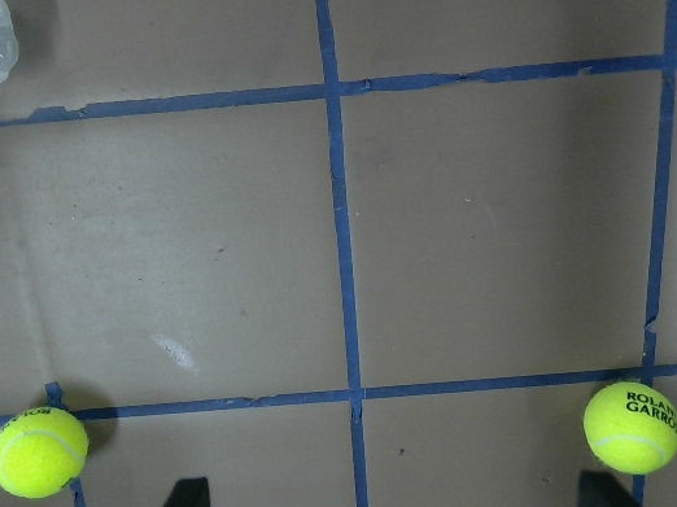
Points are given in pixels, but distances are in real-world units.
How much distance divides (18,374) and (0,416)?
0.044 meters

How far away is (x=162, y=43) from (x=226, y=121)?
0.066 metres

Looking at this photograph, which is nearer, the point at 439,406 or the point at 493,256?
the point at 493,256

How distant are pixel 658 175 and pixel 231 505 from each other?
43.4cm

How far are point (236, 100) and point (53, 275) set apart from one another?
19.5 centimetres

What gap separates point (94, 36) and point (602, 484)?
0.416 metres

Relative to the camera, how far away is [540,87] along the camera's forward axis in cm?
42.2

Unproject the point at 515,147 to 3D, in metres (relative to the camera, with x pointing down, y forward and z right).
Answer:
(-0.077, 0.433, 0.128)

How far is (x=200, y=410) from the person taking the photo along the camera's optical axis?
0.491 m

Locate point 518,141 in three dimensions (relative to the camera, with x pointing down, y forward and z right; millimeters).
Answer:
(-81, 432, 130)

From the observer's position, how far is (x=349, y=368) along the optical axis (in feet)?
1.573

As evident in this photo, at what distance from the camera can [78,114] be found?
1.414 ft

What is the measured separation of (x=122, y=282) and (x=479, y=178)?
0.280 meters

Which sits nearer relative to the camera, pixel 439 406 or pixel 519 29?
pixel 519 29

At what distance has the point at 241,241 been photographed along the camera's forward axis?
453mm

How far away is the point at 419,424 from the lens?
492 millimetres

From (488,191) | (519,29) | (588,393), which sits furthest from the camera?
(588,393)

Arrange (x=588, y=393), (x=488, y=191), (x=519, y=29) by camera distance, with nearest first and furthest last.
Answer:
1. (x=519, y=29)
2. (x=488, y=191)
3. (x=588, y=393)

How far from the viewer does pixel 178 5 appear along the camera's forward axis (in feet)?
1.351

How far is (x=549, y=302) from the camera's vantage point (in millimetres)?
463

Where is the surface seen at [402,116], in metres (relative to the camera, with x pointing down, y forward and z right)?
(-0.098, 0.428, 0.046)

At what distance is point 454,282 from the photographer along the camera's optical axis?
46.0cm

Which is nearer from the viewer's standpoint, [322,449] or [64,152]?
[64,152]
